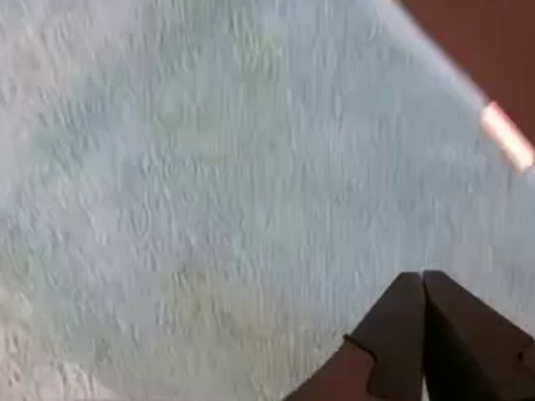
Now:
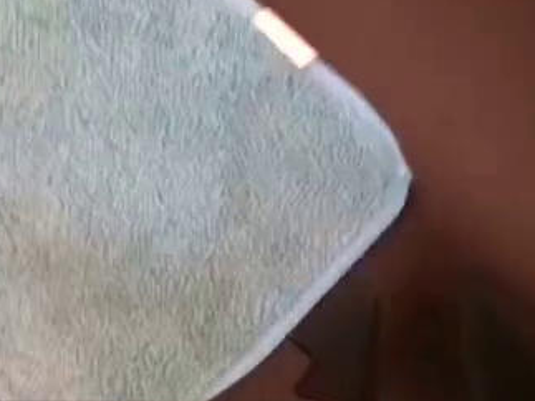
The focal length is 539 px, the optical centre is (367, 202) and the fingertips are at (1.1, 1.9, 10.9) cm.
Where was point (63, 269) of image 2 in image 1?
[248, 336]
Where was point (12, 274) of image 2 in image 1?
[192, 335]
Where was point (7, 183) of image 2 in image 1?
[196, 240]
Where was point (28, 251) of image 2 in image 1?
[213, 313]
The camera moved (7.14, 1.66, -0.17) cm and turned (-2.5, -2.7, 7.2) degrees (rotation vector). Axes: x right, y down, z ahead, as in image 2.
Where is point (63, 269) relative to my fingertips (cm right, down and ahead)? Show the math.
In image 1: (248, 336)
Lens distortion: small
Without the rotation = (248, 336) rotated by (2.5, 2.7, -7.2) degrees = (291, 322)
Shift in x = 291 − 63 = 228 px
Pixels from centre = 291 − 367 = -76 px
Depth = (focal length × move right − pixels from centre × move ahead) / shift = (539 × 7.14 − (-76) × (-0.17)) / 228 = (3848.46 − 12.92) / 228 = 3835.54 / 228 = 16.8 cm
Right of the camera = (x − centre x) × depth / focal length = (63 − 367) × 16.8 / 539 = -9.5 cm
Down from the camera = (y − centre y) × depth / focal length = (269 − 202) × 16.8 / 539 = 2.1 cm
Offset = (right, down, depth) − fingertips = (-9.5, 2.1, 16.8) − (1.1, 1.9, 10.9) = (-10.6, 0.2, 5.9) cm
Between the fingers? no
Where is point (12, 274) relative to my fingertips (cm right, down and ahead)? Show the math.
In image 1: (192, 335)
Lens distortion: small
Without the rotation = (192, 335) rotated by (2.5, 2.7, -7.2) degrees = (237, 328)
Shift in x = 237 − 12 = 225 px
Pixels from centre = 237 − 367 = -130 px
Depth = (focal length × move right − pixels from centre × move ahead) / shift = (539 × 7.14 − (-130) × (-0.17)) / 225 = (3848.46 − 22.1) / 225 = 3826.36 / 225 = 17.0 cm
Right of the camera = (x − centre x) × depth / focal length = (12 − 367) × 17.0 / 539 = -11.2 cm
Down from the camera = (y − centre y) × depth / focal length = (274 − 202) × 17.0 / 539 = 2.3 cm
Offset = (right, down, depth) − fingertips = (-11.2, 2.3, 17.0) − (1.1, 1.9, 10.9) = (-12.3, 0.4, 6.1) cm
Between the fingers? no
